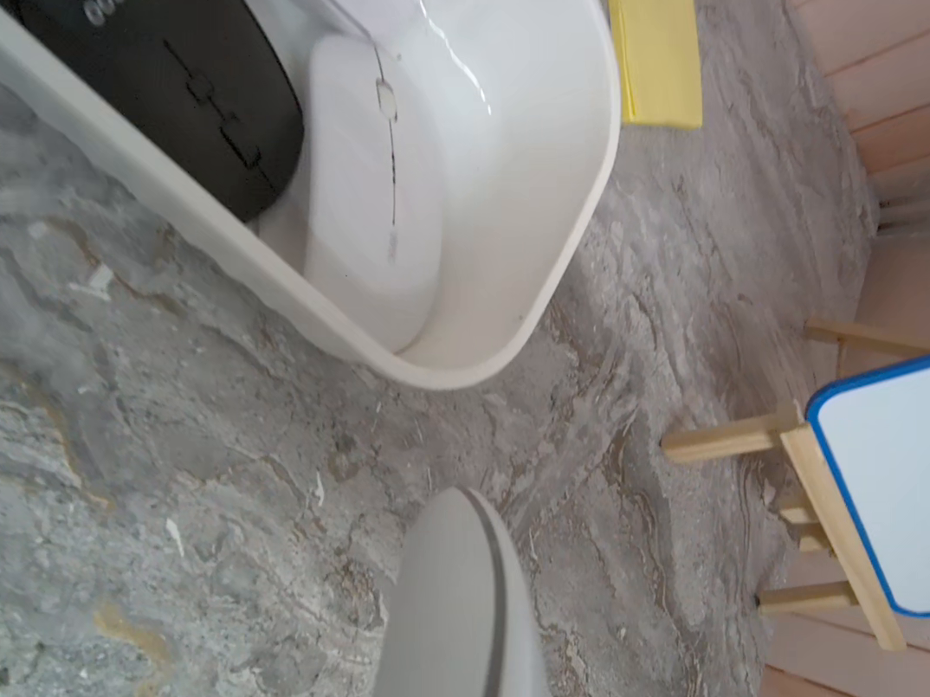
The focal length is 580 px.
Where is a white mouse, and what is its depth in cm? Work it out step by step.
Position in the image: (354, 226)
Edges: (297, 171), (443, 216)
Apparent size = √((443 − 297)² + (216 − 171)²) = 153 px
True size ≈ 5.7 cm
Distance = focal length × true size ÷ apparent size = 580 × 5.7 ÷ 153 = 21.6 cm
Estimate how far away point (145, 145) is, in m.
0.132
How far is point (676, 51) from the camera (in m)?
0.360
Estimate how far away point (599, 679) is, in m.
0.356
